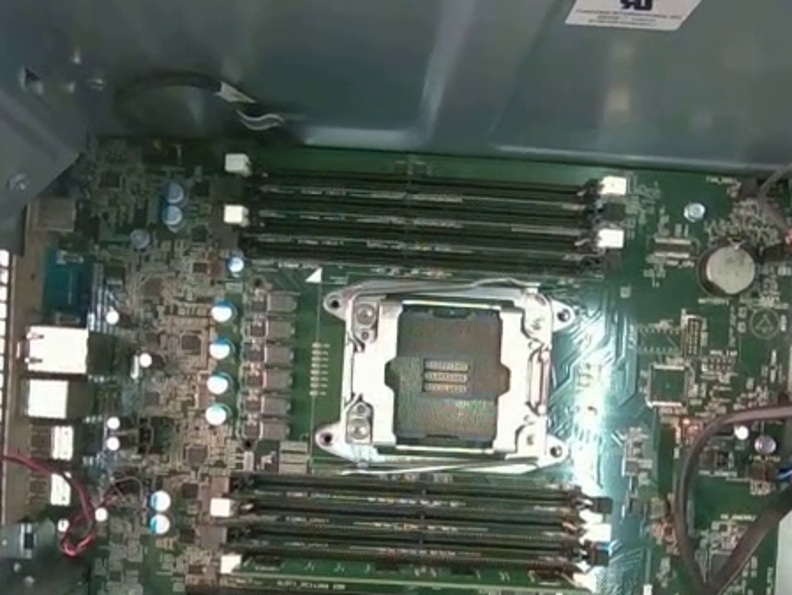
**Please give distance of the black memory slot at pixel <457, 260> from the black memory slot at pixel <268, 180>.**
roughly 8.3 cm

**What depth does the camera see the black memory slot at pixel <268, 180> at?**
roughly 28.3 cm

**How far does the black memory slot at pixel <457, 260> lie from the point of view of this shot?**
roughly 28.4 cm

